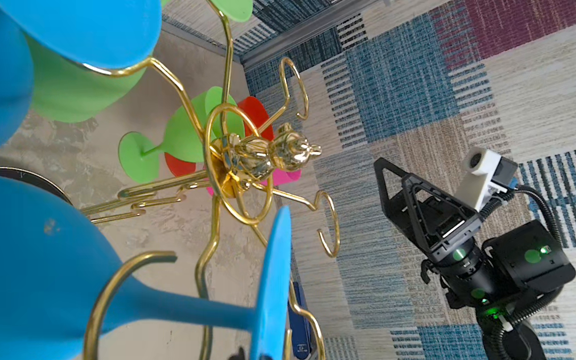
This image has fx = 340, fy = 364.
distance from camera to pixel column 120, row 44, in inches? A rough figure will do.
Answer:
5 in
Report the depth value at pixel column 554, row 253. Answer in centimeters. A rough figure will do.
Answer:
43 cm
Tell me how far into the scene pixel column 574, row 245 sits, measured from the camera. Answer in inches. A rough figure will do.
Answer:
27 in
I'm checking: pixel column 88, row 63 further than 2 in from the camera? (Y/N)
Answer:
Y
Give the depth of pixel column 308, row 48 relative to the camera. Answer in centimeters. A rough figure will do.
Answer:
88 cm
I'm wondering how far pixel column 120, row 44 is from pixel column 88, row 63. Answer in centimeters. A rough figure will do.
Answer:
2 cm
